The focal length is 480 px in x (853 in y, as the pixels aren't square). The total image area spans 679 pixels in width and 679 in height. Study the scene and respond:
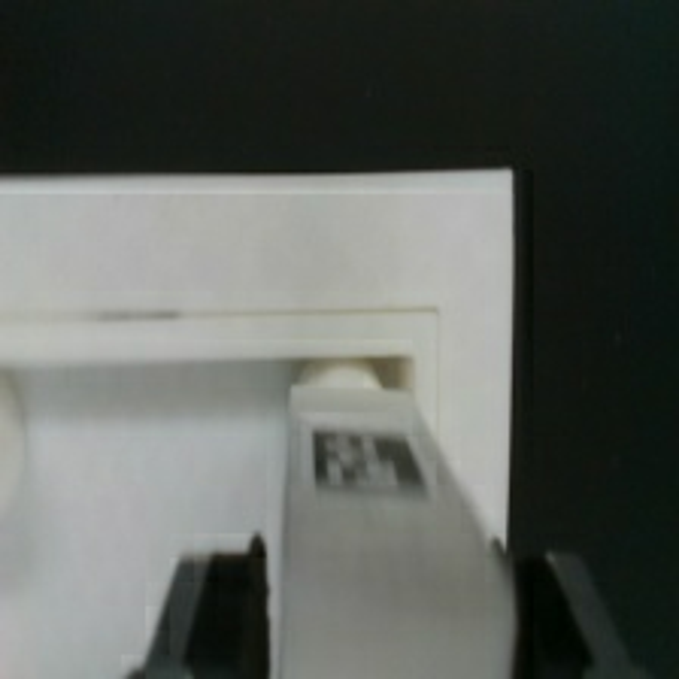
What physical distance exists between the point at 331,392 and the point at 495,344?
4.5 centimetres

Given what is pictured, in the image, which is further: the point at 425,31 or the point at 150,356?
the point at 425,31

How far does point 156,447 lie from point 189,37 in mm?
72

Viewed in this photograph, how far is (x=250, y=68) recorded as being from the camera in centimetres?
14.7

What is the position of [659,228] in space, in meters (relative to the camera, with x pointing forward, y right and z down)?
(0.161, 0.105, -0.020)

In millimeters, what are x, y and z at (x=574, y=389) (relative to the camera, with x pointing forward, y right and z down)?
(163, 78, 11)

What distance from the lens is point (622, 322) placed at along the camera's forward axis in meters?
0.163

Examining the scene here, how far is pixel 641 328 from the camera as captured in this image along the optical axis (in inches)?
6.43

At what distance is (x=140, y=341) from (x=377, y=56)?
0.084m

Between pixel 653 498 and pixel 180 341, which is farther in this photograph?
pixel 653 498

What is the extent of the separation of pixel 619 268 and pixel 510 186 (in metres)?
0.058

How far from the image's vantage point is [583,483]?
0.167 m

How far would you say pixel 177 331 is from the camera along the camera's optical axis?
125mm

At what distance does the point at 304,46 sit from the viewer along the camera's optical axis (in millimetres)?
148

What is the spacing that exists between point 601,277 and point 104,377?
0.531 ft

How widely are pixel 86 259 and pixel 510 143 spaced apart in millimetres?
126

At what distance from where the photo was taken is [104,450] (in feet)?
0.496

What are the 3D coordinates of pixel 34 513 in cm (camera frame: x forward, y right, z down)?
(15.2, -9.8, 3.2)

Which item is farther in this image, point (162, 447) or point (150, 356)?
point (162, 447)

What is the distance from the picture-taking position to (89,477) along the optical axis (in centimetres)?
15.2

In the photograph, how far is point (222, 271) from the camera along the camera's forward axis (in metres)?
0.124
